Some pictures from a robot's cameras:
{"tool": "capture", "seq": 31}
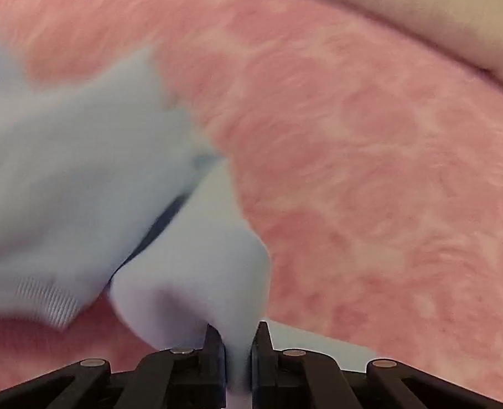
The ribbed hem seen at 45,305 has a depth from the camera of 187mm.
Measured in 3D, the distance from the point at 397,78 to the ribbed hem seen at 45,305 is 505mm.
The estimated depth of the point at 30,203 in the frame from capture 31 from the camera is 183mm.
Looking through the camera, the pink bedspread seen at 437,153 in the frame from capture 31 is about 431mm away.
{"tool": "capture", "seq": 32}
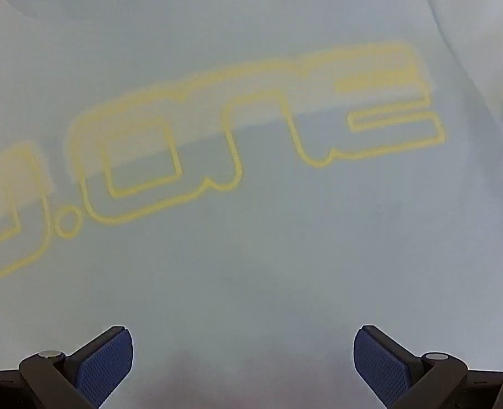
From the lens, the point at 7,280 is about 221mm away.
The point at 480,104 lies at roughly 228mm from the camera.
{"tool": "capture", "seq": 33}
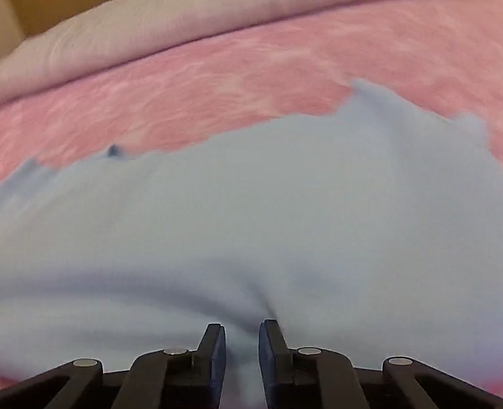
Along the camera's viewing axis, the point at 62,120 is 693mm out.
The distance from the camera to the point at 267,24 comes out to 811mm.
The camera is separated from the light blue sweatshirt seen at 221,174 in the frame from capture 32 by 229mm.
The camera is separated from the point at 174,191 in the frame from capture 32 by 228mm.
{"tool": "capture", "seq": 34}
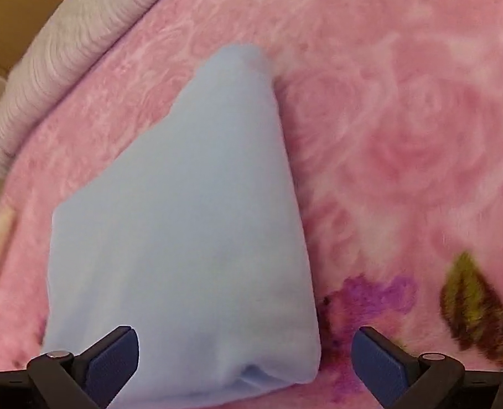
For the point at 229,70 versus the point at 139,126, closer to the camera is the point at 229,70.
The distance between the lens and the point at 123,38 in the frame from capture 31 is 441mm.
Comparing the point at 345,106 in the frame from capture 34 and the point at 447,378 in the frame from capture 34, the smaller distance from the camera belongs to the point at 447,378 in the frame from capture 34.
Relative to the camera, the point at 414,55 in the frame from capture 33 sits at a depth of 468mm.
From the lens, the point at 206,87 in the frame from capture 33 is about 569mm away.
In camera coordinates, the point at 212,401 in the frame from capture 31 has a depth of 88mm.
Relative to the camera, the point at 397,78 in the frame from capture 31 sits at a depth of 523mm.
